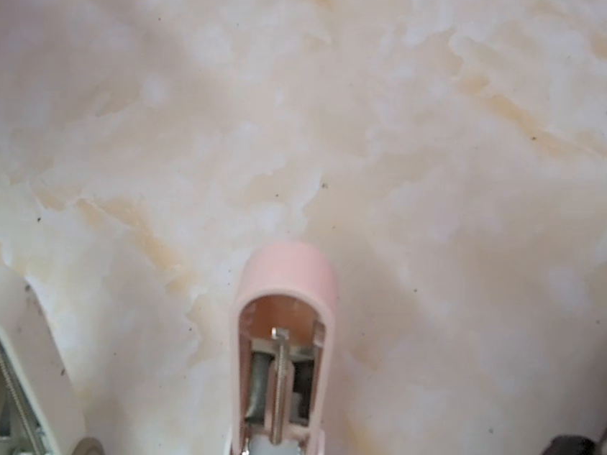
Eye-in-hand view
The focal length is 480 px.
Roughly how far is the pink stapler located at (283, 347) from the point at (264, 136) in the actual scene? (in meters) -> 0.12
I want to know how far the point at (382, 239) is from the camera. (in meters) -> 0.18
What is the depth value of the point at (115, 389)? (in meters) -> 0.15
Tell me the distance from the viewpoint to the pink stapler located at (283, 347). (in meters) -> 0.10
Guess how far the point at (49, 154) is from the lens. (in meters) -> 0.19
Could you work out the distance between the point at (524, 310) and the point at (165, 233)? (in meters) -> 0.13
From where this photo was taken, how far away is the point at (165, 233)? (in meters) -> 0.18
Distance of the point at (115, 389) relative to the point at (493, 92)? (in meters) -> 0.18
